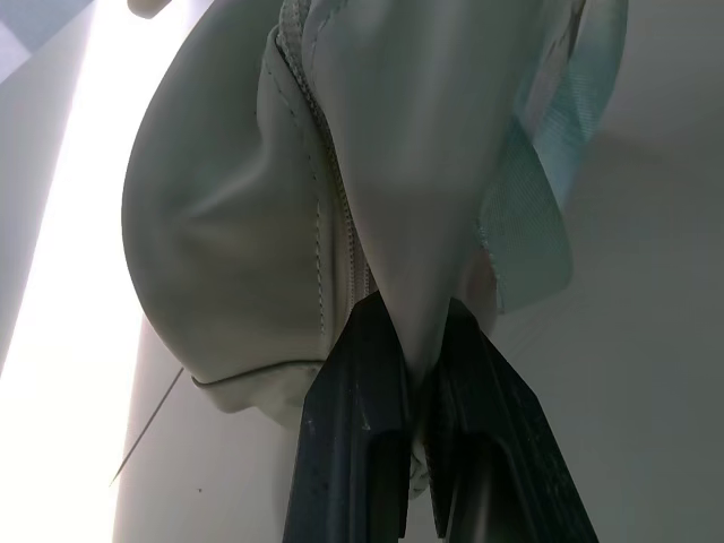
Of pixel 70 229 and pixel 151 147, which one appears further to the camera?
pixel 70 229

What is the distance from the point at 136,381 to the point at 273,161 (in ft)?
0.669

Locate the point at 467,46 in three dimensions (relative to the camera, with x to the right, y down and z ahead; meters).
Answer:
(0.016, -0.036, 0.070)

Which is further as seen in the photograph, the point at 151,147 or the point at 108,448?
the point at 108,448

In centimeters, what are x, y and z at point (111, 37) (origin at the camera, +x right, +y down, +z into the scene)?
(-25.9, -24.3, 45.1)

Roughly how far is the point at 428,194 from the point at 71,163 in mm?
391

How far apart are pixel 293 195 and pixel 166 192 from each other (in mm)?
35

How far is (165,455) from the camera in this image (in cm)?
22.0

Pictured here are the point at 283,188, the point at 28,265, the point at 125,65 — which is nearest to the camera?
the point at 283,188

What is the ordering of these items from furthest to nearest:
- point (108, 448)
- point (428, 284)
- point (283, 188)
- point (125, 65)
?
1. point (125, 65)
2. point (108, 448)
3. point (283, 188)
4. point (428, 284)

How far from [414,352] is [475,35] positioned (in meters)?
0.051

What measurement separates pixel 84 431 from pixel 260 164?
22.0cm

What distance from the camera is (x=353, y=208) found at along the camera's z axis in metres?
0.075

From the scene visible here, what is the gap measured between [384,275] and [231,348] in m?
0.066

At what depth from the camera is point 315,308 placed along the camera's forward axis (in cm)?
11.1

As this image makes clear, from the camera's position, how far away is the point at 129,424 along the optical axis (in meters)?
0.234

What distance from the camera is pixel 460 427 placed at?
0.201ft

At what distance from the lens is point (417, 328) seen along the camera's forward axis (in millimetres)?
68

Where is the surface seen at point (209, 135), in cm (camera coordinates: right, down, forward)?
(-3.7, -3.3, 10.6)

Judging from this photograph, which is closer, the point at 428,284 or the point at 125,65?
the point at 428,284

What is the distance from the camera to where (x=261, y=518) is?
0.632 ft

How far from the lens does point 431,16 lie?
0.071m

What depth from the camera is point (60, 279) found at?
29.7cm
